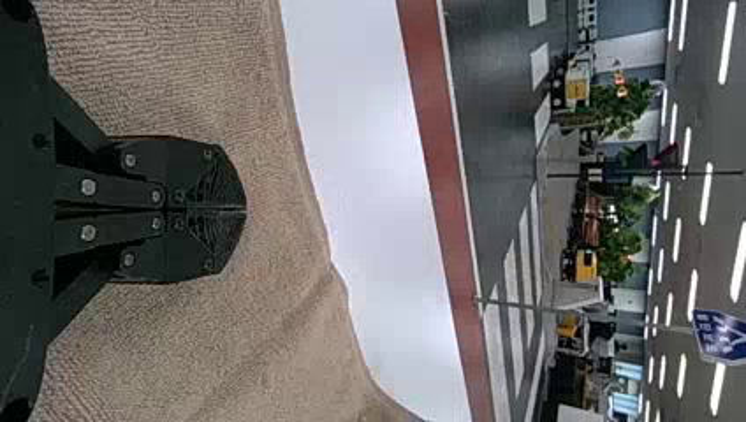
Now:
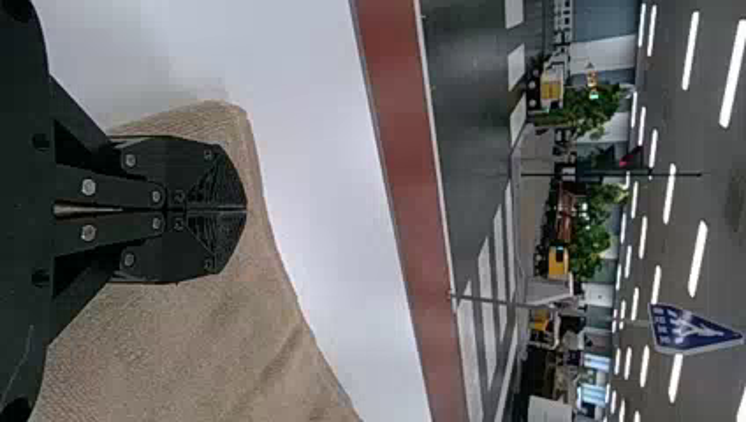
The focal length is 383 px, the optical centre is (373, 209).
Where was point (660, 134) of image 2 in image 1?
[694, 132]
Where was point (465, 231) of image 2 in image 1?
[490, 233]
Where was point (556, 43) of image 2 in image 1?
[581, 40]
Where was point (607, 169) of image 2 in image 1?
[639, 169]
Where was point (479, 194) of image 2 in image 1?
[504, 195]
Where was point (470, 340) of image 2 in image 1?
[497, 346]
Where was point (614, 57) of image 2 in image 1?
[643, 53]
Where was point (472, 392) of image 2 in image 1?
[500, 400]
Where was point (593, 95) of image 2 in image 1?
[621, 93]
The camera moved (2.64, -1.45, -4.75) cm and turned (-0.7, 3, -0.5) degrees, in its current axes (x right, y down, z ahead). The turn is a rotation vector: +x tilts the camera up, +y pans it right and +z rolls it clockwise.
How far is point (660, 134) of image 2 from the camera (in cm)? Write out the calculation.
Match in image 1: (694, 132)
Lens distortion: small
Corrected for the turn = (694, 132) rotated by (0.7, -3, 0.5) degrees = (663, 133)
Shift in x = 663 − 660 = 3 px, too small to triangulate
Depth by eye ≈ 852.0 cm
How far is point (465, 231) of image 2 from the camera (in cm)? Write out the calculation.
Match in image 1: (490, 233)
Lens distortion: small
Corrected for the turn = (490, 233) rotated by (0.7, -3, 0.5) degrees = (468, 229)
Shift in x = 468 − 465 = 3 px, too small to triangulate
Depth by eye ≈ 401.2 cm
